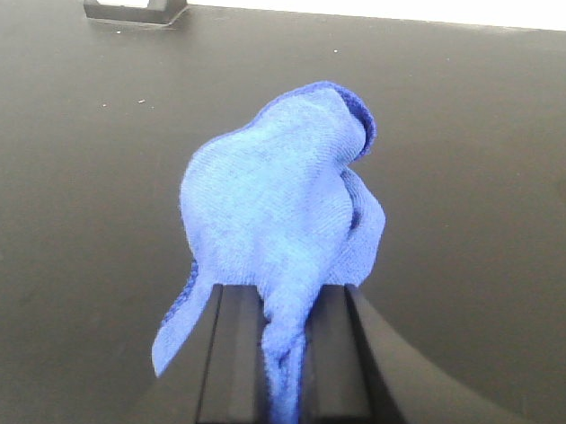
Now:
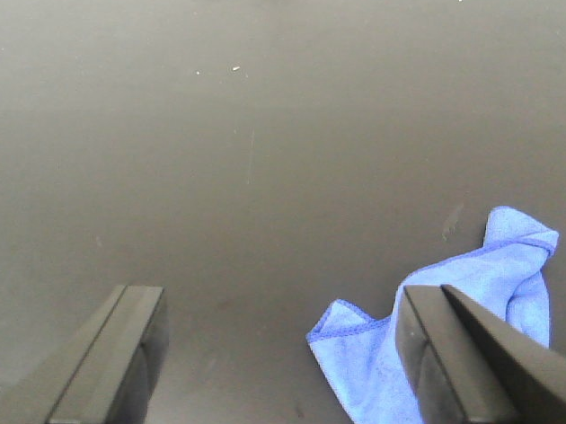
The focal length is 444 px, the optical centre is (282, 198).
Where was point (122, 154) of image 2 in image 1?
[24, 176]
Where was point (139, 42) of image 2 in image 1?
[44, 80]
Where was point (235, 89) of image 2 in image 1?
[141, 118]
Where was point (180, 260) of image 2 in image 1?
[84, 266]
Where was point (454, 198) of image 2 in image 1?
hidden
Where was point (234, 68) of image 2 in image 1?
[140, 101]
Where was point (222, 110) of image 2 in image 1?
[128, 136]
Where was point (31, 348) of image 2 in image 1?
out of view
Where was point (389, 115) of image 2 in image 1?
hidden
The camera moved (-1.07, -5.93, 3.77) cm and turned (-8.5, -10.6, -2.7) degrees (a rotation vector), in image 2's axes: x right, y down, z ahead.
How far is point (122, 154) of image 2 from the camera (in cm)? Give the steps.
Match in image 1: (24, 176)
Lens distortion: small
Without the rotation = (24, 176) rotated by (8.5, 10.6, 2.7) degrees = (123, 104)
Parallax in y = 104 - 154 = -50 px
Pixels from centre = 104 - 198 = -94 px
Depth = (focal length * move down - pixels from centre * move ahead) / parallax = (444 * (-5.93) - (-94) * 3.77) / (-50) = (-2632.92 - (-354.38)) / (-50) = -2278.54 / (-50) = 45.6 cm
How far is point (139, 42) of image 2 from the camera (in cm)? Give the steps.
Match in image 1: (44, 80)
Lens distortion: small
Without the rotation = (44, 80) rotated by (8.5, 10.6, 2.7) degrees = (139, 9)
Parallax in y = 9 - 42 = -33 px
Pixels from centre = 9 - 198 = -189 px
Depth = (focal length * move down - pixels from centre * move ahead) / parallax = (444 * (-5.93) - (-189) * 3.77) / (-33) = (-2632.92 - (-712.53)) / (-33) = -1920.39 / (-33) = 58.2 cm
